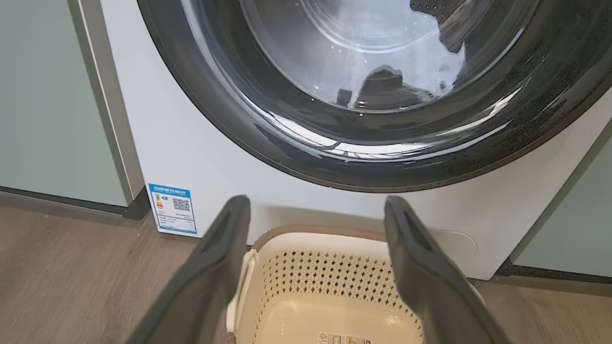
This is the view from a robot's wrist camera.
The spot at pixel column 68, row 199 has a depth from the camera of 62.7 cm.
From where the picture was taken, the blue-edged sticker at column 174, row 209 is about 58.6 cm away.
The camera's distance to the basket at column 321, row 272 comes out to 56.0 cm.
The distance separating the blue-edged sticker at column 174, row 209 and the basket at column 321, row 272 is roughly 25.5 cm.
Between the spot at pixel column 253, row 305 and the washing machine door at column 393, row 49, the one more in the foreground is the washing machine door at column 393, row 49.
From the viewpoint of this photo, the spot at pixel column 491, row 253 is 56.3 cm away.
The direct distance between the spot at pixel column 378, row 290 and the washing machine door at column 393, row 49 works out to 36.9 cm.
